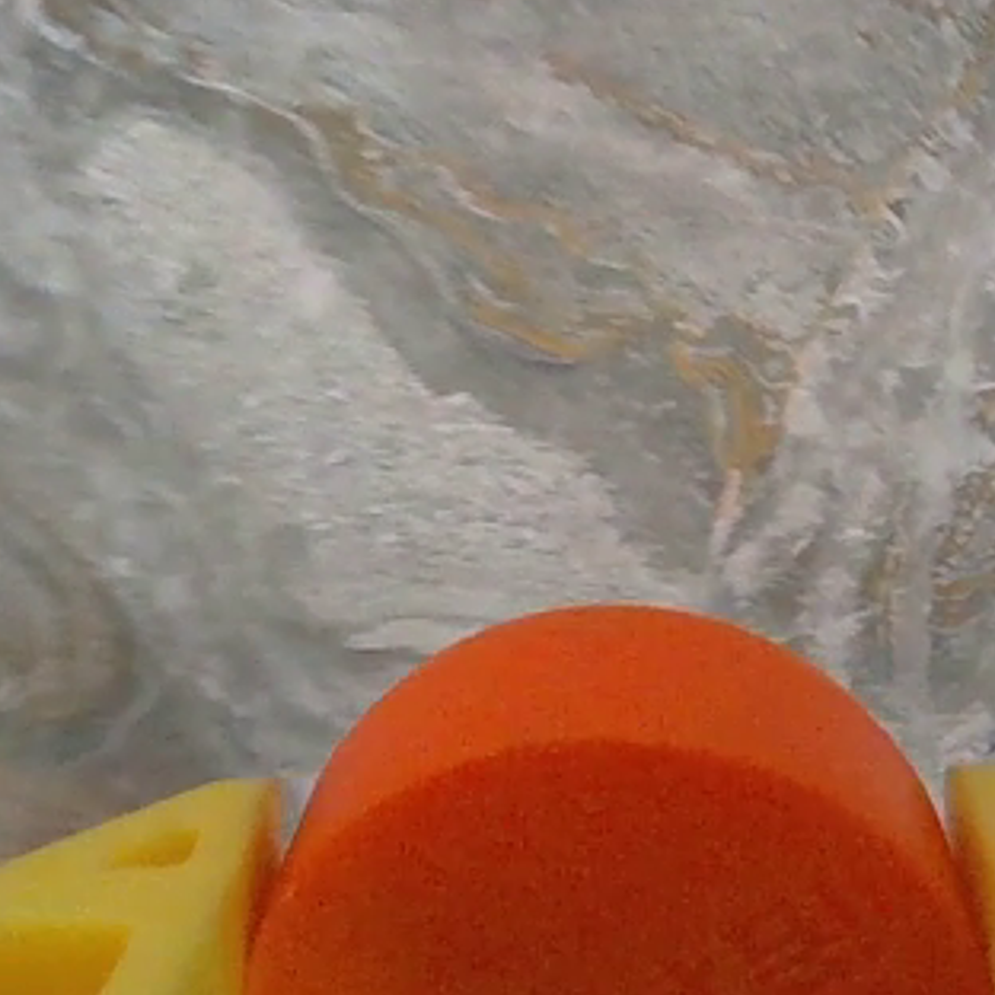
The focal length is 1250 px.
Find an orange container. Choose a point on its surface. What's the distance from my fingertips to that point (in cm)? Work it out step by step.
Where the fingertips would meet: at (605, 843), depth ≈ 9.3 cm
Orange container: at (620, 878), depth ≈ 7.4 cm
Ahead = object depth − fingertip depth = 7.4 − 9.3 = -1.9 cm
Right of the fingertips ≈ 0.1 cm
Down from the fingertips ≈ -0.5 cm
Straight-line distance = √(ahead² + right² + down²) = √((-1.9)² + 0.1² + (-0.5)²) = 2.0 cm
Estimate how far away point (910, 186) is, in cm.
23.7
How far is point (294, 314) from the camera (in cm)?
26.8
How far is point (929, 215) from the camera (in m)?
0.24
